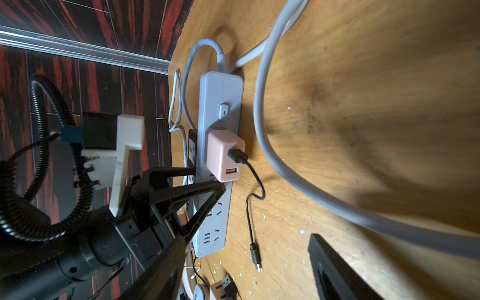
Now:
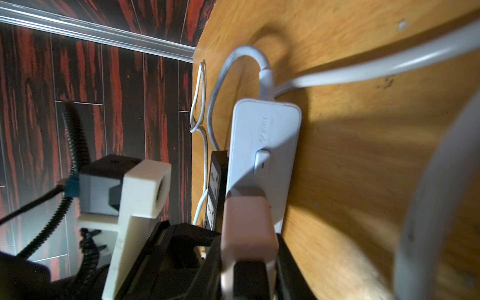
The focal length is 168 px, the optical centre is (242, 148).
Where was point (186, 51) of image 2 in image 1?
[161, 64]
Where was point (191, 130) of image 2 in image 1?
[170, 131]
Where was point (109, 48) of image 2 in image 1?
[86, 63]
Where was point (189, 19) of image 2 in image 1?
[164, 36]
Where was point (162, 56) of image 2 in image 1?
[139, 69]
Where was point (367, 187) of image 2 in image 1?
[268, 107]
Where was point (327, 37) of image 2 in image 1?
[248, 37]
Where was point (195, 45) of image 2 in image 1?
[169, 58]
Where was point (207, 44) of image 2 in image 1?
[181, 55]
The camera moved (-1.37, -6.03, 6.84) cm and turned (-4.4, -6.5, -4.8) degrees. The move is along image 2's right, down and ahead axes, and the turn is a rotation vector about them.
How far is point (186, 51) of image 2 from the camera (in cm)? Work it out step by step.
Same point in image 1: (161, 64)
Lens distortion: small, but non-square pixels can throw off triangulation
Estimated depth ≈ 59.4 cm
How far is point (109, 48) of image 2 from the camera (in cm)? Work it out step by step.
Same point in image 1: (86, 63)
Lens distortion: small, but non-square pixels can throw off triangulation
Estimated depth ≈ 53.3 cm
